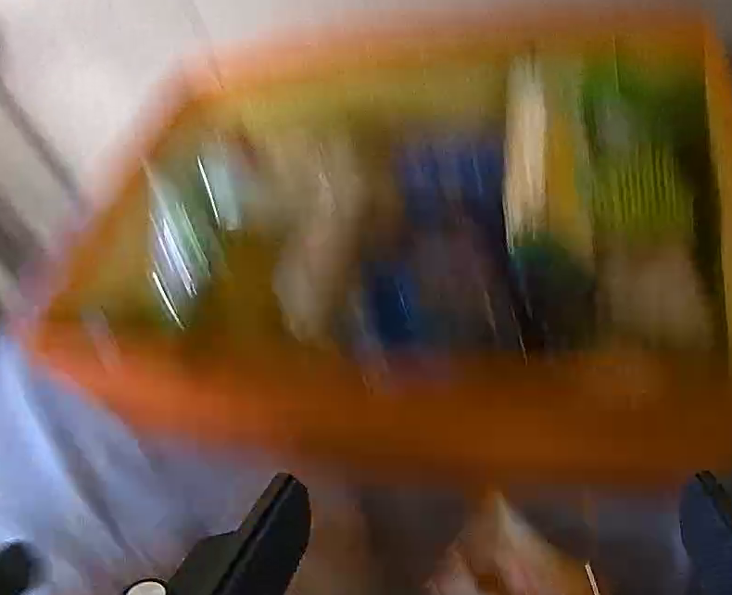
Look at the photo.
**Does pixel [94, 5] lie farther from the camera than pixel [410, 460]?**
Yes

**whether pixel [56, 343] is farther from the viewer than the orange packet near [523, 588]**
Yes

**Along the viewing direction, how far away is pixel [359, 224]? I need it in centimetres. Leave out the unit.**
25.3

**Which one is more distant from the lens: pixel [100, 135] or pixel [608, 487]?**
pixel [100, 135]

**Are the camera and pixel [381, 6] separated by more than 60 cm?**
No

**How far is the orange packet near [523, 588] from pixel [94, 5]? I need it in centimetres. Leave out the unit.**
48.9

